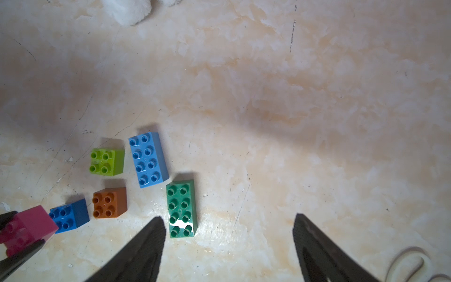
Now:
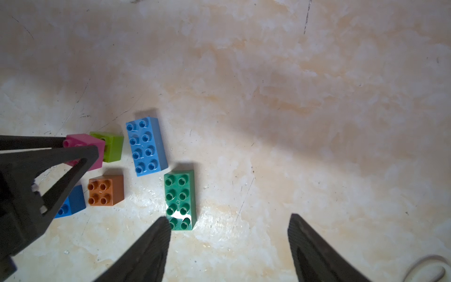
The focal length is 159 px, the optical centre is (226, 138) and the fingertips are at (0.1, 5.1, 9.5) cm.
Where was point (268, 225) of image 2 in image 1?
[264, 227]
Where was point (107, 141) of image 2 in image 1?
[110, 155]
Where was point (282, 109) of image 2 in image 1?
[273, 120]
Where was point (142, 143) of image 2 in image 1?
[144, 157]
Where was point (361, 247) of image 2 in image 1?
[349, 243]
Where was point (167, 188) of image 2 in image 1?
[169, 198]
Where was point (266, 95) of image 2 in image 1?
[258, 108]
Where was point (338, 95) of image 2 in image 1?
[322, 106]
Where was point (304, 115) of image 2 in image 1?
[293, 125]
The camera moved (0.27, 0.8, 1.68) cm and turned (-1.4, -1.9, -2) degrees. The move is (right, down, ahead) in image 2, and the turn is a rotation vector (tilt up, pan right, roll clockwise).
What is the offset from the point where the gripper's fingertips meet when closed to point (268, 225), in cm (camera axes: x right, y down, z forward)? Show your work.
In image 1: (264, 227)
Lens distortion: small
With the camera's turn undone = (264, 227) rotated by (1.4, 1.9, 2) degrees = (266, 224)
Shift in x = 266 - 268 = -2 px, too small to triangulate
Depth by eye: about 20.3 cm
Right of the camera: about 5.4 cm
Down from the camera: about 10.3 cm
From the fingertips = (right, down, depth) - fingertips = (5.4, 10.3, 20.3) - (0.1, 5.1, 9.5) = (5.3, 5.2, 10.8) cm
If I closed now, would that point be between the fingertips? no
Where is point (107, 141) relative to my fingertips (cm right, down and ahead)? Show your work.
In image 1: (110, 155)
Lens distortion: small
With the camera's turn undone = (110, 155) rotated by (1.4, 1.9, 2) degrees = (118, 147)
Shift in x = 118 - 107 = 11 px
Pixels from centre = 118 - 226 = -108 px
Depth = (focal length * move right - pixels from centre * move ahead) / shift = (159 * 0.27 - (-108) * 1.68) / 11 = (42.93 - (-181.44)) / 11 = 224.37 / 11 = 20.4 cm
Right of the camera = (x - centre x) * depth / focal length = (107 - 226) * 20.4 / 159 = -15.3 cm
Down from the camera = (y - centre y) * depth / focal length = (141 - 138) * 20.4 / 159 = 0.4 cm
From the fingertips = (right, down, depth) - fingertips = (-15.3, 0.4, 20.4) - (0.1, 5.1, 9.5) = (-15.4, -4.7, 10.9) cm
If I closed now, would that point be between the fingertips? no
